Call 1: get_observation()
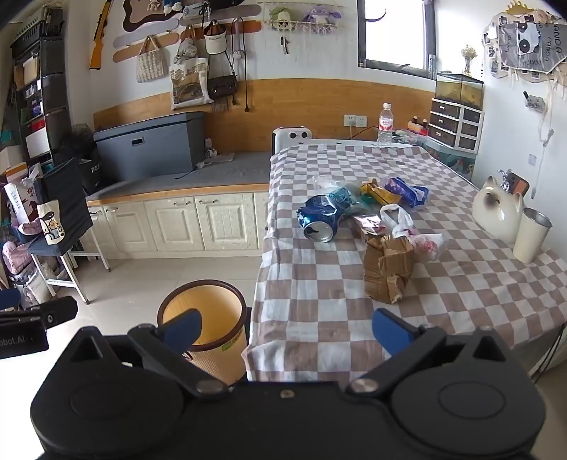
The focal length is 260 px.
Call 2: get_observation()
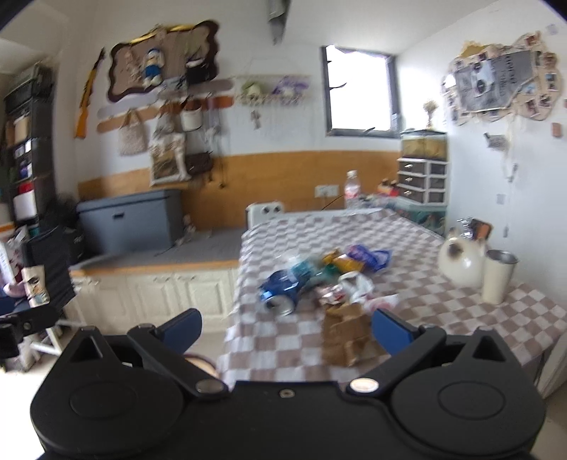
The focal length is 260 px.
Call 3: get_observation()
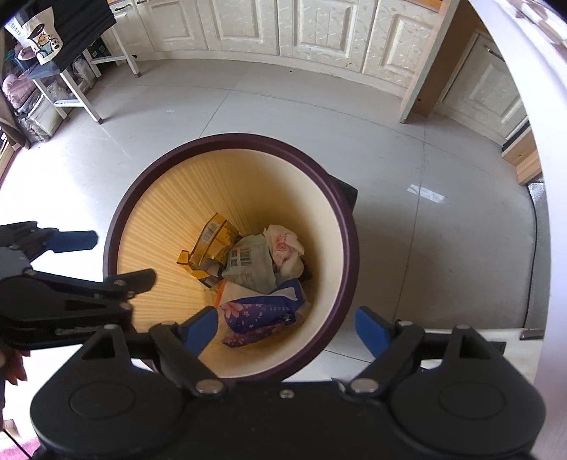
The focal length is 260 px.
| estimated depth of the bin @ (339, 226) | 0.23 m |
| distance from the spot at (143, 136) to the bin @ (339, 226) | 0.99 m |
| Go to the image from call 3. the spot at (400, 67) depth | 0.76 m |
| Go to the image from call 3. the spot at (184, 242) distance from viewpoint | 0.36 m |
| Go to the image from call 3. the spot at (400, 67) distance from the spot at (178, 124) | 0.87 m |
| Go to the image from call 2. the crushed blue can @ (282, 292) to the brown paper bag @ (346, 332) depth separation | 0.12 m |
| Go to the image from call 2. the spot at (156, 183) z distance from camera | 1.71 m |
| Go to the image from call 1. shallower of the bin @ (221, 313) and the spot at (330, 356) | The spot at (330, 356) |
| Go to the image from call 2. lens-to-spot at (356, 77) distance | 1.78 m |
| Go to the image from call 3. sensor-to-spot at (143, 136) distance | 0.87 m |
